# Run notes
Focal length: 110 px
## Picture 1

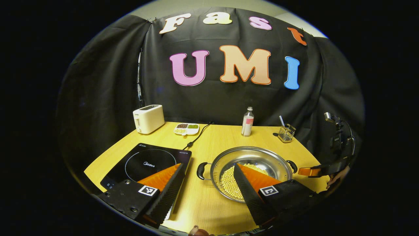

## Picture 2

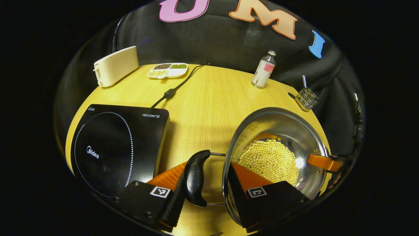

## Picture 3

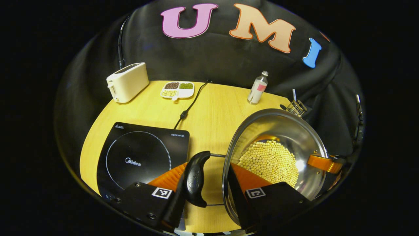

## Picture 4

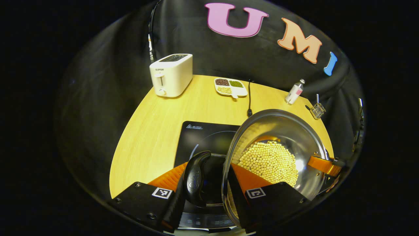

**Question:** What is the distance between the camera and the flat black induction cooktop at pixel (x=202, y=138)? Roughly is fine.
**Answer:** 249 mm.

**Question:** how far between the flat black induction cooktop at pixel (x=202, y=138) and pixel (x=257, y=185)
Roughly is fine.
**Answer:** 187 mm.

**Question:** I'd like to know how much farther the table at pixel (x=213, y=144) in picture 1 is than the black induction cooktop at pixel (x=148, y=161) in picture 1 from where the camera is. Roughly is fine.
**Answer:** 226 mm.

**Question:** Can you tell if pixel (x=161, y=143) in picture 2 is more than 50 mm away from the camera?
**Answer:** Yes.

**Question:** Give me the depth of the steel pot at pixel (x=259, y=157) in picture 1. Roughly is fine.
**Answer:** 336 mm.

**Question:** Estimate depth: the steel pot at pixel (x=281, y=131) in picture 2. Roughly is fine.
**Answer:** 193 mm.

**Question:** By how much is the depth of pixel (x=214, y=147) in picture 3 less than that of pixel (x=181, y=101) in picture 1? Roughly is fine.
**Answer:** 443 mm.

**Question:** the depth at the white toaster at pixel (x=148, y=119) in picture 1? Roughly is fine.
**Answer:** 557 mm.

